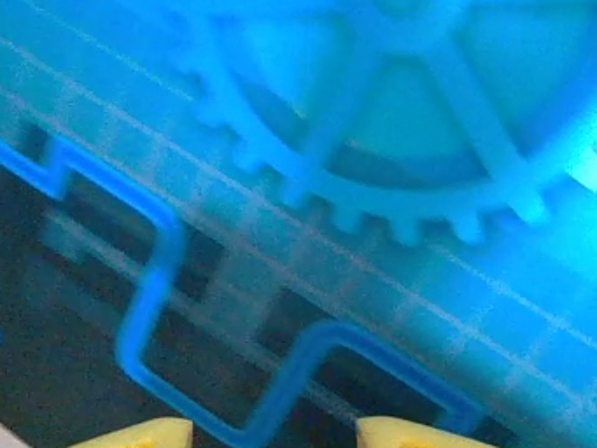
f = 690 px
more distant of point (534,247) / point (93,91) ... Point (93,91).
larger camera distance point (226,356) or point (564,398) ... Point (226,356).
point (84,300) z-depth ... 51.7cm.
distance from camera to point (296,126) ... 40.6cm.
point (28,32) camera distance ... 44.7cm.
